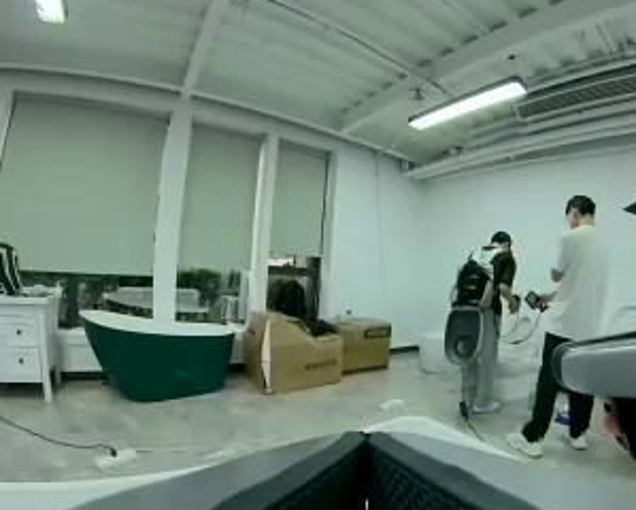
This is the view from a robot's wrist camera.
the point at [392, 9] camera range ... 1.8 m
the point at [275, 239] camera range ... 3.4 m
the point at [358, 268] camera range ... 3.8 m
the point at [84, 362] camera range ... 2.4 m
